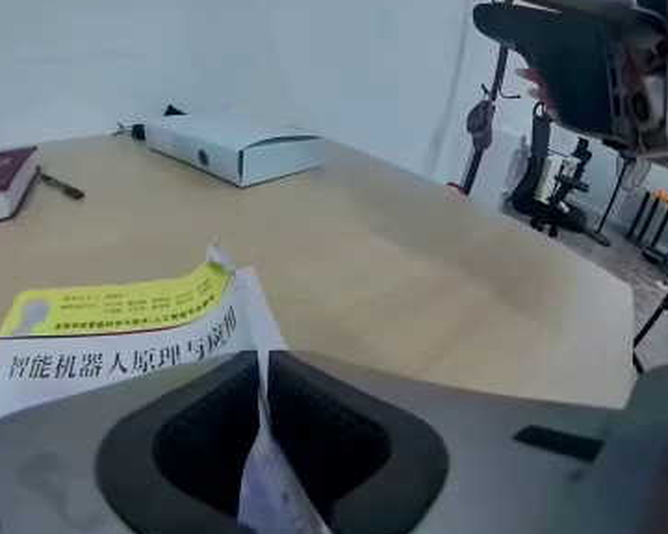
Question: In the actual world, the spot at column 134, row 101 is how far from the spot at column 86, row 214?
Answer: They're about 527 millimetres apart.

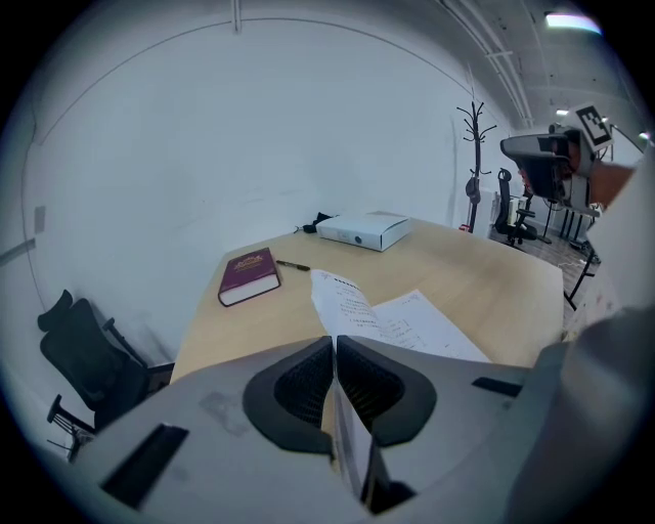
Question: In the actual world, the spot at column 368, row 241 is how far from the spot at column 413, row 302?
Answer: They're about 264 millimetres apart.

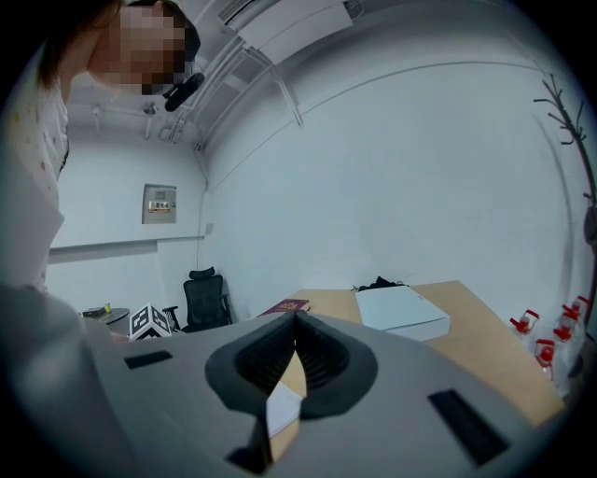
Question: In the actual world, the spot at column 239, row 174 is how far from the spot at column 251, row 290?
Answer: They're about 1246 millimetres apart.

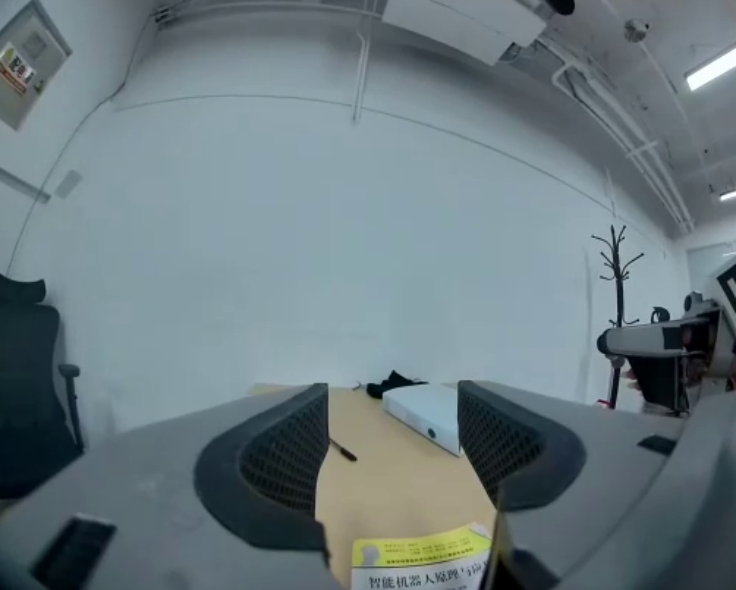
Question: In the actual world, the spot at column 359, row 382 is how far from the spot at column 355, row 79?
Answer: They're about 1532 millimetres apart.

